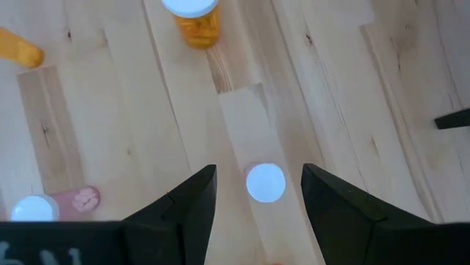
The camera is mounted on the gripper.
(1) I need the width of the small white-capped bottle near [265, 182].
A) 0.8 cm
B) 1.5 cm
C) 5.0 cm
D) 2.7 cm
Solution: D)
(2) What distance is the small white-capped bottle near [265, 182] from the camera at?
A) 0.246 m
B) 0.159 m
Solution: B)
